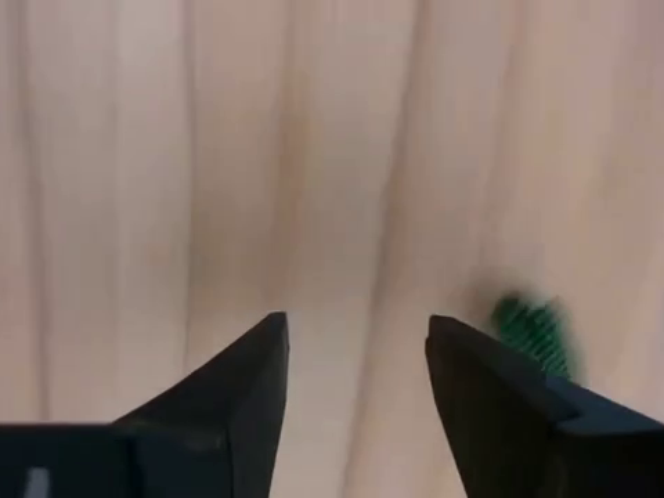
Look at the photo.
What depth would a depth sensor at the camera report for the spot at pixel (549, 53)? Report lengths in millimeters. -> Looking through the camera, the spot at pixel (549, 53) is about 131 mm away.
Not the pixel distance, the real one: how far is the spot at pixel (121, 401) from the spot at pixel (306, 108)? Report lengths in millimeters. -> From the spot at pixel (121, 401) to the spot at pixel (306, 108) it is 102 mm.
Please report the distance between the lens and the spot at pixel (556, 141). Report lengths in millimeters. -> The distance between the lens and the spot at pixel (556, 141) is 138 mm.
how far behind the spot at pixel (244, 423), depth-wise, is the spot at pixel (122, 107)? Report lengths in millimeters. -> Relative to the camera, the spot at pixel (122, 107) is deeper than the spot at pixel (244, 423) by 50 mm.
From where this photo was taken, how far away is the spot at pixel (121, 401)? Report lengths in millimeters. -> The spot at pixel (121, 401) sits 131 mm from the camera.
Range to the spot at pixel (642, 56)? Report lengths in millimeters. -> Relative to the camera, the spot at pixel (642, 56) sits at a depth of 137 mm.
